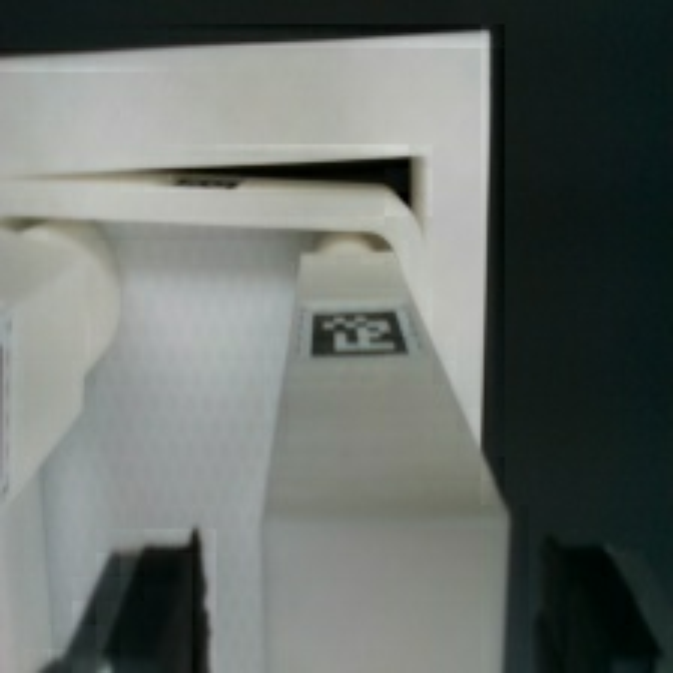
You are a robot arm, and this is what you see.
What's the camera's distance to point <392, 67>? Its depth is about 6.0 in.
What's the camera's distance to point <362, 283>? Its depth is about 4.7 in.
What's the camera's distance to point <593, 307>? Its depth is about 7.6 in.
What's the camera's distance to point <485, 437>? Its depth is about 7.9 in.
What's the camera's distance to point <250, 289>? Its depth is about 7.3 in.
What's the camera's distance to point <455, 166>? Its depth is about 6.2 in.
